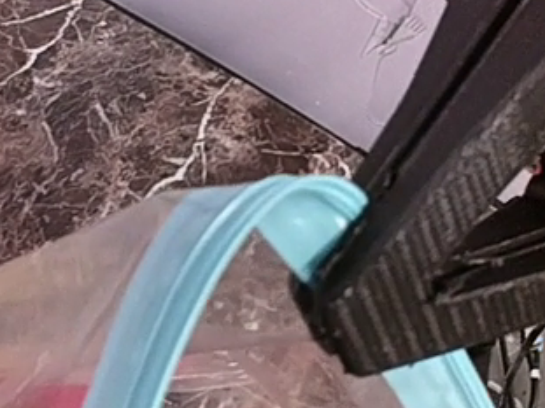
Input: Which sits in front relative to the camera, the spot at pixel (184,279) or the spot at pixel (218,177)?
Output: The spot at pixel (184,279), I think.
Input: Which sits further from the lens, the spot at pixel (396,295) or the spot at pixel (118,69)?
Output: The spot at pixel (118,69).
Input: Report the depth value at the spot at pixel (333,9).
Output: Approximately 581 mm.
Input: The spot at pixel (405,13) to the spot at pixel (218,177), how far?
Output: 258 mm or so.
